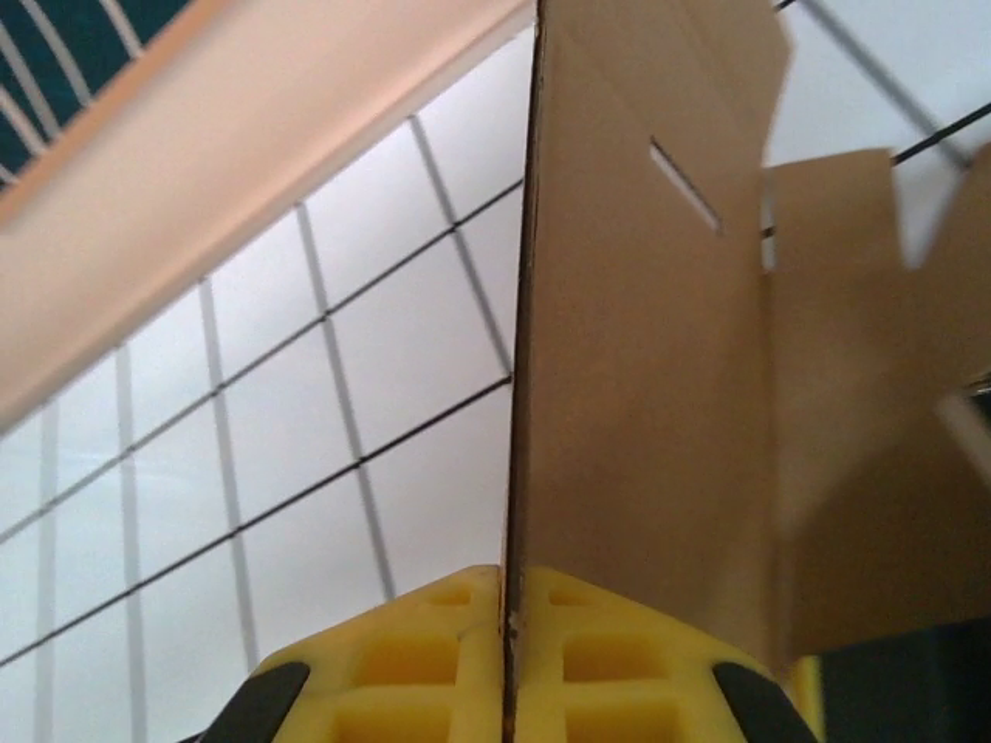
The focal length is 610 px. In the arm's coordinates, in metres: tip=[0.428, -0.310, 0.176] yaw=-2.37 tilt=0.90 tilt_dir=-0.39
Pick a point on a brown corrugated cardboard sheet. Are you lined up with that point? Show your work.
Brown corrugated cardboard sheet: at (847, 514)
Where the gripper would land if lowered vertically: (691, 593)
Error right in the image ≈ 0.057 m
Error up in the image ≈ 0.026 m
Image right, in the arm's axes = (cos(yaw), sin(yaw)) = (cos(-2.37), sin(-2.37)) = (-0.717, -0.697)
Image up, in the arm's axes = (-sin(yaw), cos(yaw)) = (0.697, -0.717)
Move = error right · image right + error up · image up = 0.057 · (-0.717, -0.697) + 0.026 · (0.697, -0.717) = (-0.023, -0.058) m
New position = tip + move = (0.428, -0.310) + (-0.023, -0.058) = (0.405, -0.368) m
Distance to move = √((-0.023)² + (-0.058)²) = 0.062 m
Lined up (within 0.02 m)? 0.062 ≥ 0.02, so no
